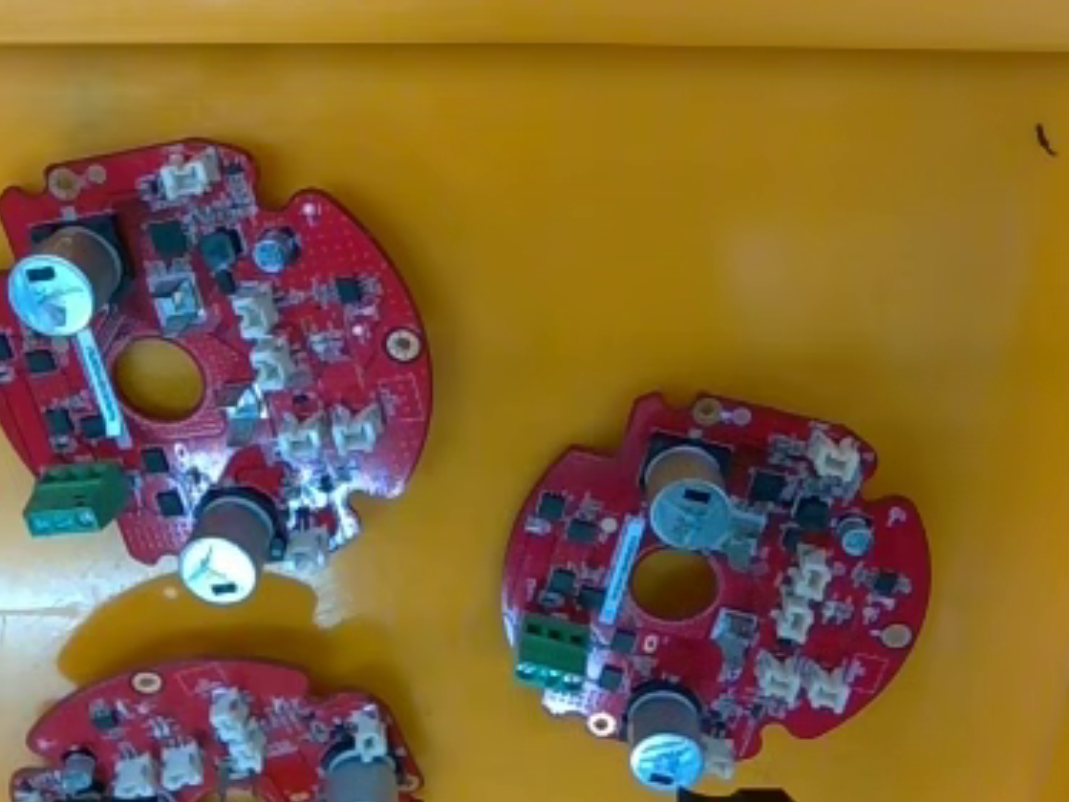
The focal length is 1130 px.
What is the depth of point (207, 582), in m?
0.221
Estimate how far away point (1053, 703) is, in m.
0.275
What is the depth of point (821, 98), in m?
0.214
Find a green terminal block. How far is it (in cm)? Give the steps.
Pixel: (61, 502)
Opposite edges: (28, 504), (130, 491)
Apparent size = √((130 - 28)² + (504 - 491)²) = 103 px
Real size ≈ 2.0 cm
Distance = focal length × real size / apparent size = 1130 × 2.0 / 103 = 21.9 cm
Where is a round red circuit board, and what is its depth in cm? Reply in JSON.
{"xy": [328, 373], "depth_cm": 21.8}
